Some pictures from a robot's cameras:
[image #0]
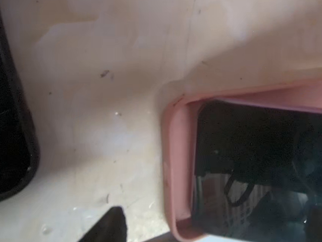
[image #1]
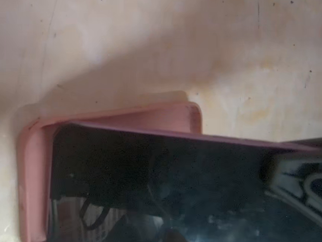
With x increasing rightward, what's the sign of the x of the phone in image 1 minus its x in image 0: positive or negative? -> Negative.
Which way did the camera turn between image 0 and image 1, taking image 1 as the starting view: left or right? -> Left.
